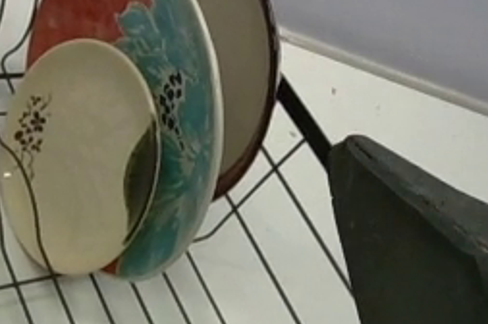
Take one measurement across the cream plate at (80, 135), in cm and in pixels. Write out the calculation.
Real size ≈ 14.8 cm
Edge pixels: (79, 39), (79, 272)
Size in the image = 272 - 39 = 233 px
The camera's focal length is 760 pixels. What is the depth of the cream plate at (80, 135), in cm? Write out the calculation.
Depth = focal length × real size / size in the image = 760 × 14.8 / 233 = 48.3 cm
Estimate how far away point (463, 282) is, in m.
0.089
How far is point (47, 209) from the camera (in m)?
0.503
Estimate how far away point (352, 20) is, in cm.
86.6
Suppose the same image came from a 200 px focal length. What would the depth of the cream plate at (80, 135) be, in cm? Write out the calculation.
Depth = focal length × real size / size in the image = 200 × 14.8 / 233 = 12.7 cm
